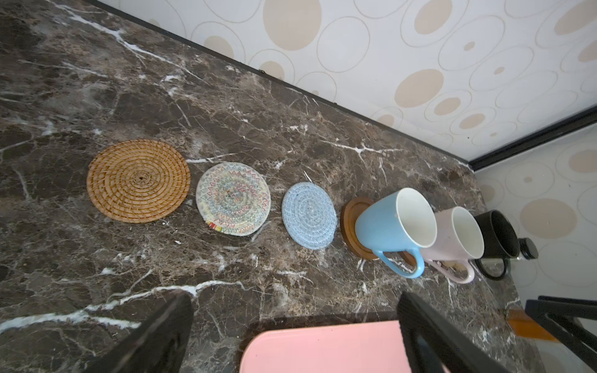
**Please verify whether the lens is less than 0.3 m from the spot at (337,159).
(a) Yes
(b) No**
(b)

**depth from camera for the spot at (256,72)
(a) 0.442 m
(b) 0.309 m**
(a)

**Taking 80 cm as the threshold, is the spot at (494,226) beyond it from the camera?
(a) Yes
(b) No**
(b)

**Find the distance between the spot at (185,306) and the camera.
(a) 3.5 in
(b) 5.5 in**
(a)

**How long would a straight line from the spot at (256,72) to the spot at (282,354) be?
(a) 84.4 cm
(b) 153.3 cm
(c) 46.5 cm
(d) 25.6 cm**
(c)

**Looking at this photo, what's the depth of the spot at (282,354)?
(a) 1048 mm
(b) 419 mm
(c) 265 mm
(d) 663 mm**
(c)

